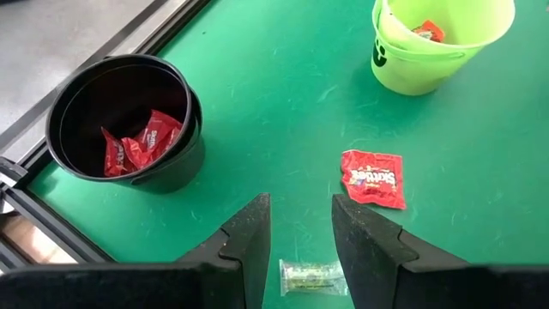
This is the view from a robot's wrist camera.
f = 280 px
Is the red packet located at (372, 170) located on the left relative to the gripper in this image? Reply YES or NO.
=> NO
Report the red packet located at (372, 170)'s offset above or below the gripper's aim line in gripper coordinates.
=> 8.2 cm down
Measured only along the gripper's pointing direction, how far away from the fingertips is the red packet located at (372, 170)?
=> 23.3 cm
